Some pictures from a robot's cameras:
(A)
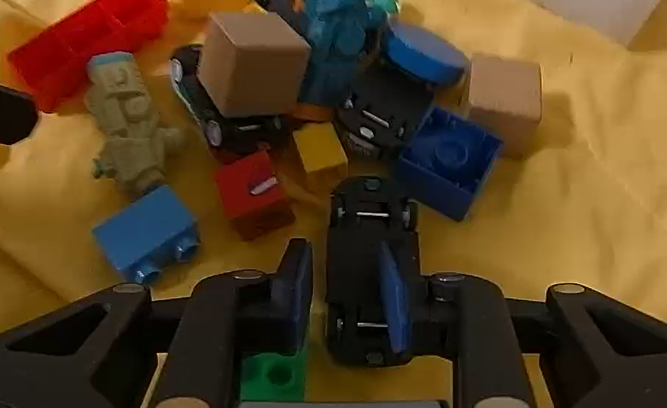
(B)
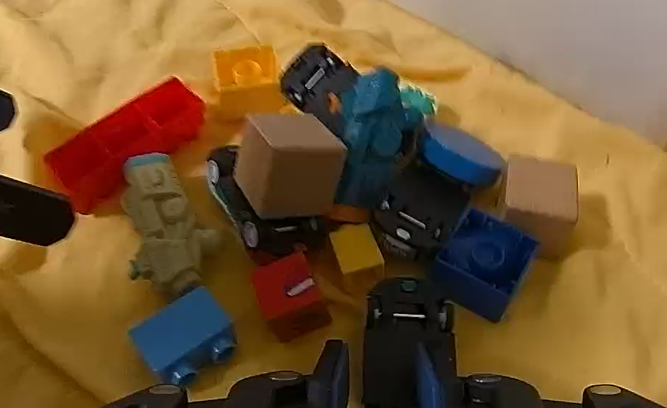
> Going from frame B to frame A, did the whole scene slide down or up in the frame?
up
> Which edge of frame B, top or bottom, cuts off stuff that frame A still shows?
bottom
